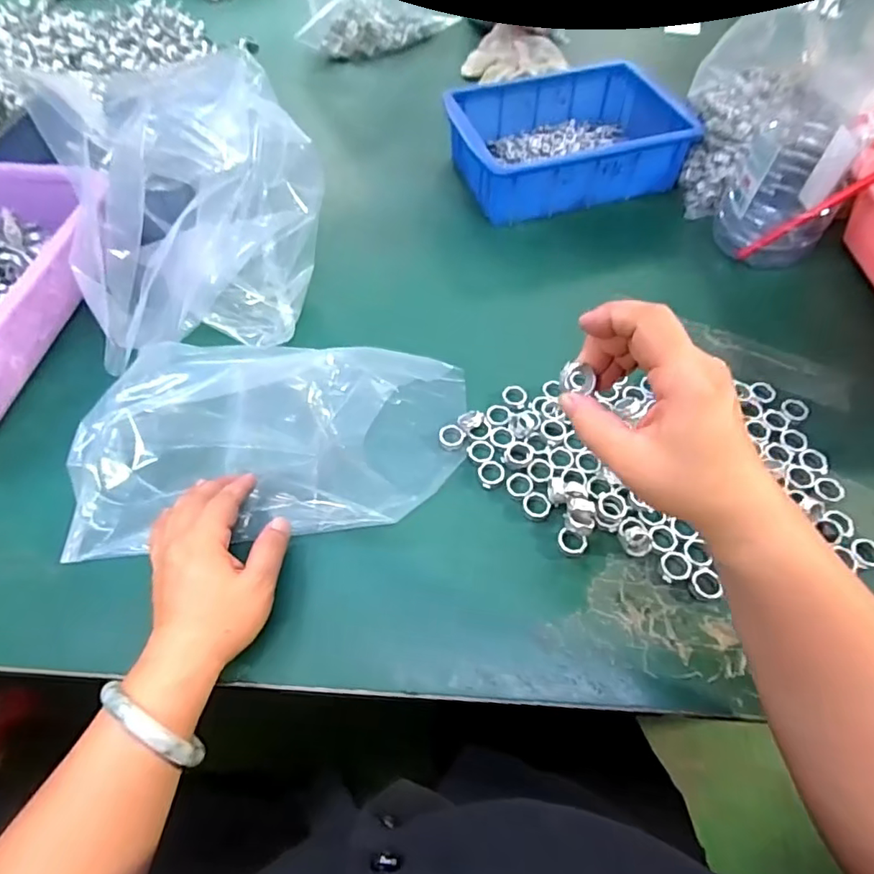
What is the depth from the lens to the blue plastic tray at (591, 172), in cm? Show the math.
Opposite edges: (451, 160), (697, 118)
True size parallel to the image plane ≈ 28.6 cm
Apparent size = √((697 - 451)² + (160 - 118)²) = 250 px
Focal length ≈ 540 px
Distance from the camera = focal length · true size / apparent size = 540 · 28.6 / 250 = 61.8 cm
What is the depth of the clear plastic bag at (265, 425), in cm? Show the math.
Opposite edges: (68, 458), (464, 412)
True size parallel to the image plane ≈ 31.0 cm
Apparent size = √((464 - 68)² + (458 - 412)²) = 399 px
Distance from the camera = focal length · true size / apparent size = 540 · 31.0 / 399 = 42.0 cm
